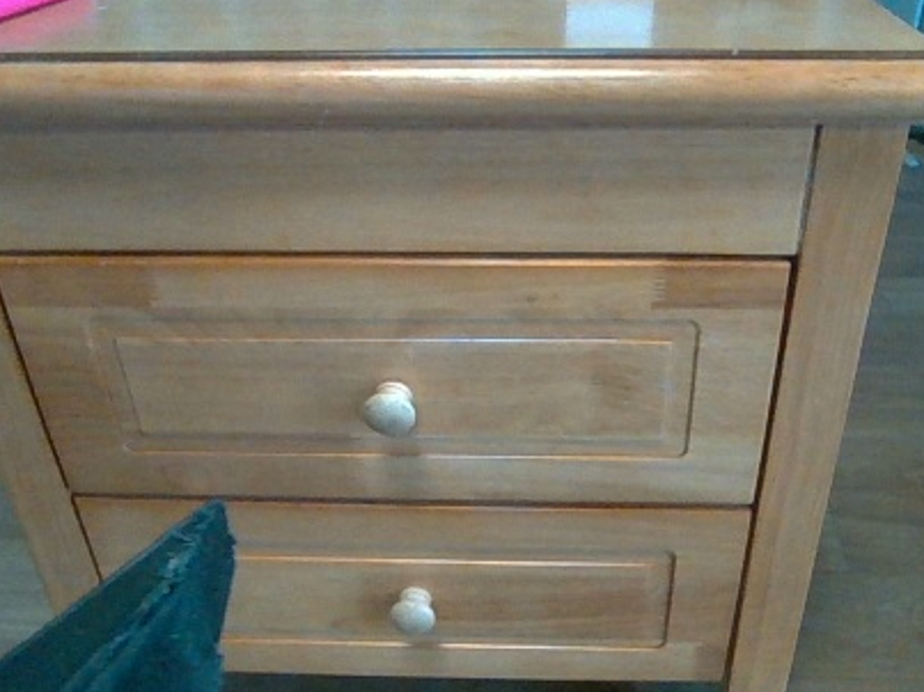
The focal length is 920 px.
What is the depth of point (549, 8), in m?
0.442
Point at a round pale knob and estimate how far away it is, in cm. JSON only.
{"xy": [390, 413], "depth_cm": 43.7}
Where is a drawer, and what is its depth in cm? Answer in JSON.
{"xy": [193, 376], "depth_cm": 45.6}
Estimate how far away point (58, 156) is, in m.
0.395
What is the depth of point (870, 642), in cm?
71.8
